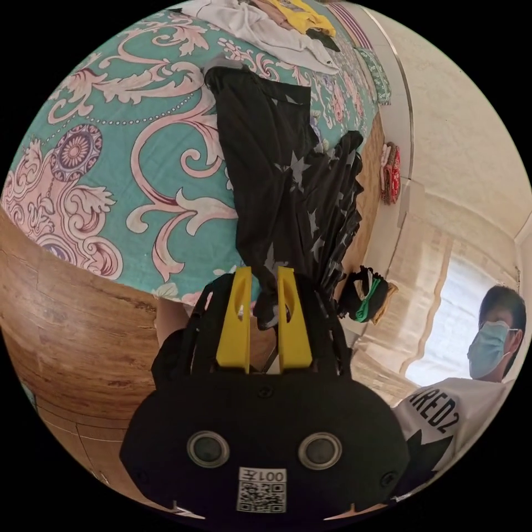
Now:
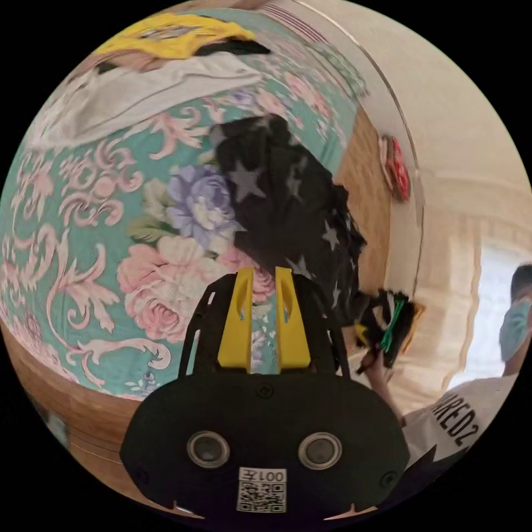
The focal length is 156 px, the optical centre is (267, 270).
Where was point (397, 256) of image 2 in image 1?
[376, 246]
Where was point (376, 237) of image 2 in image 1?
[365, 224]
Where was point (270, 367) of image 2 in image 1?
hidden
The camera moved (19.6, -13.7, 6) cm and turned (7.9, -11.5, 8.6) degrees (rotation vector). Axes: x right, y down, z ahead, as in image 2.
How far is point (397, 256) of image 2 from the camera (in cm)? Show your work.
Same point in image 1: (376, 246)
Lens distortion: too large to triangulate
Estimated depth ≈ 110.8 cm
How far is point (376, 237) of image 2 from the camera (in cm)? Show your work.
Same point in image 1: (365, 224)
Lens distortion: too large to triangulate
Estimated depth ≈ 87.3 cm
